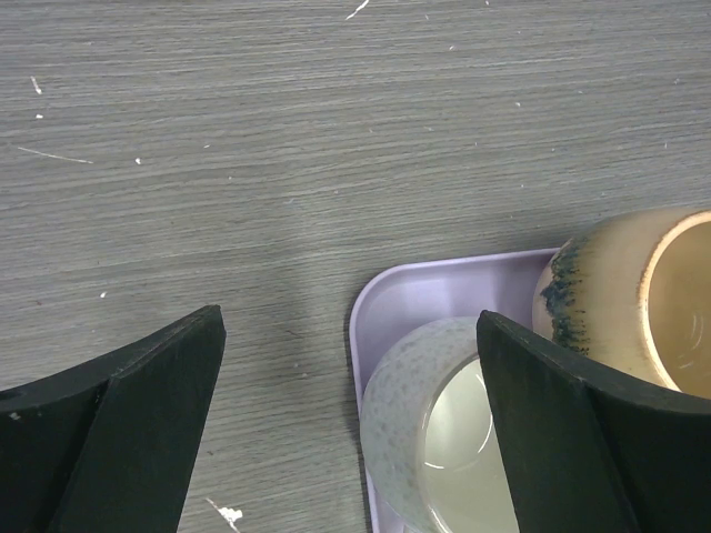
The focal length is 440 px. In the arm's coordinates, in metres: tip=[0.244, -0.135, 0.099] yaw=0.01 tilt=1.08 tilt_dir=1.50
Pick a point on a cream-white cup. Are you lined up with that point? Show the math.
Cream-white cup: pixel (428, 416)
Spot straight below the gripper: (326, 330)
Offset right in the image: about 0.027 m
Offset up in the image: about -0.032 m
Image right, in the arm's axes = (cos(yaw), sin(yaw)) = (cos(0.01), sin(0.01)) = (1.000, 0.010)
Image up, in the arm's axes = (-sin(yaw), cos(yaw)) = (-0.010, 1.000)
Move = offset right * image right + offset up * image up = 0.027 * (1.000, 0.010) + (-0.032) * (-0.010, 1.000) = (0.027, -0.032) m
New position = tip + move = (0.244, -0.135) + (0.027, -0.032) = (0.271, -0.167) m
Length of the move = sqrt(0.027^2 + (-0.032)^2) = 0.042 m
Lined up (within 0.02 m)? 0.042 >= 0.02, so no
